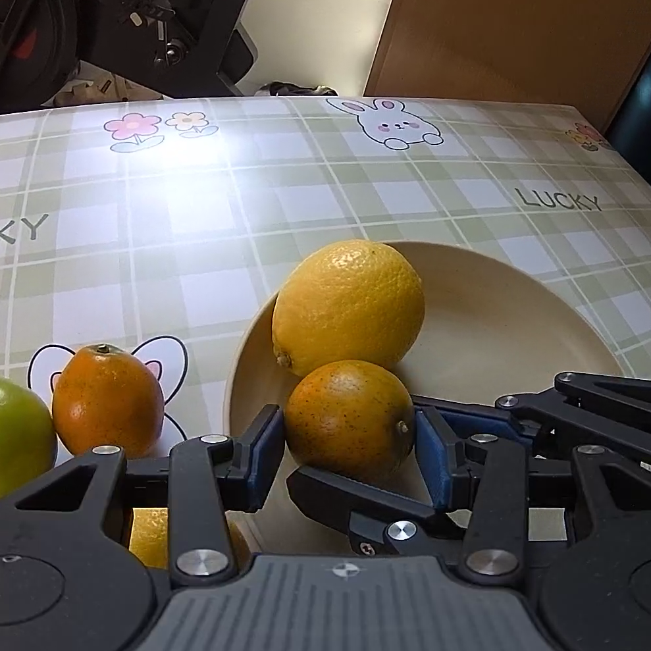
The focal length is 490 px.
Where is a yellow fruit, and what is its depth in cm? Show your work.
Position in the image: (355, 300)
Opposite edges: (273, 313), (424, 298)
Span in the image = √((424 - 273)² + (313 - 298)²) = 152 px
Actual span ≈ 5.9 cm
Depth = focal length × actual span / span in the image = 490 × 5.9 / 152 = 19.0 cm
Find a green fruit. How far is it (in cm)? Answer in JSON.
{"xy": [0, 440], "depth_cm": 12.7}
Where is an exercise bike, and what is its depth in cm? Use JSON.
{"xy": [172, 42], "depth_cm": 80.9}
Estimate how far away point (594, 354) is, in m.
0.232
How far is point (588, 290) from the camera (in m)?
0.298
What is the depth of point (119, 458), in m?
0.089
